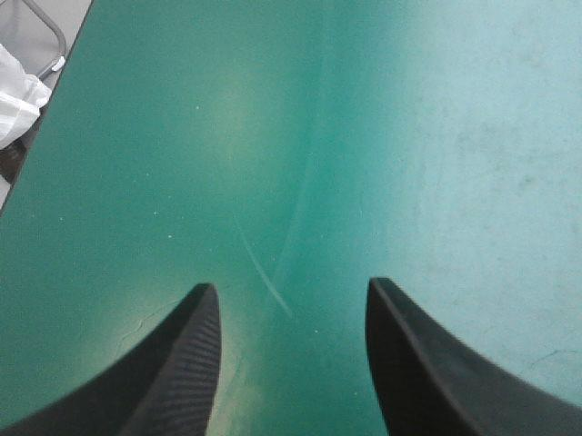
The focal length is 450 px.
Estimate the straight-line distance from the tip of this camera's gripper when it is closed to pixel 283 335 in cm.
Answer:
13.5

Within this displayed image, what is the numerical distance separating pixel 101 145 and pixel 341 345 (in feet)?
0.68

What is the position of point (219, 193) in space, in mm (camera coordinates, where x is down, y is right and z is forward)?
(-2, -43, 286)

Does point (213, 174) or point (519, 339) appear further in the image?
point (213, 174)

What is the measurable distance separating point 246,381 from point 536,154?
0.21 m

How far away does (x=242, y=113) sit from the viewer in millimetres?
305

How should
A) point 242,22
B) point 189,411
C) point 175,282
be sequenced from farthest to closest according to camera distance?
point 242,22, point 175,282, point 189,411

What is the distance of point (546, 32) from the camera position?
0.954 feet

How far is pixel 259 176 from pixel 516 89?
168 mm

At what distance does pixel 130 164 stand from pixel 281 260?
0.410 feet

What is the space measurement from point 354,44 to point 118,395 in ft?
0.94

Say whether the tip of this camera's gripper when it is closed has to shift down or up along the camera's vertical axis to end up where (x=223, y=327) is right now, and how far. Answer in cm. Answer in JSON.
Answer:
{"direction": "down", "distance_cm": 4.3}

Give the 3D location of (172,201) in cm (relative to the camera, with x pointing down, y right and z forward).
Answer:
(0.4, -7.4, 28.9)

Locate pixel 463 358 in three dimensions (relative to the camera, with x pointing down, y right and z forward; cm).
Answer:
(2.8, 3.0, 7.9)

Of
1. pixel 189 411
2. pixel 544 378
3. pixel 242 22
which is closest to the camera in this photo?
pixel 189 411

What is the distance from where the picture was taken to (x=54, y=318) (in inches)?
10.69

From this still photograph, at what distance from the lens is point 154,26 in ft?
1.14

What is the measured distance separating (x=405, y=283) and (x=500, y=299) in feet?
0.16

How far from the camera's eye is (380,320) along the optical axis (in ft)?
0.33

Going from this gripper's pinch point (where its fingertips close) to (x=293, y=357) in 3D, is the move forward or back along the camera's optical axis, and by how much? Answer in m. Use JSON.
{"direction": "forward", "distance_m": 0.122}

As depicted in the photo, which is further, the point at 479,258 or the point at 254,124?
the point at 254,124

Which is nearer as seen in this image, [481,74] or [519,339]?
[519,339]

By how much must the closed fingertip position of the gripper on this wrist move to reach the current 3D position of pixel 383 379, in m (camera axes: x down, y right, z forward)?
(0.010, 0.020, -0.017)

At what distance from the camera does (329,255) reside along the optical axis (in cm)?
25.9

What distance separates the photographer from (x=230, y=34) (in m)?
0.33

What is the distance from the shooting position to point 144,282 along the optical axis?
0.889 ft

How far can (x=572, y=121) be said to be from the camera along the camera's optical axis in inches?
10.48
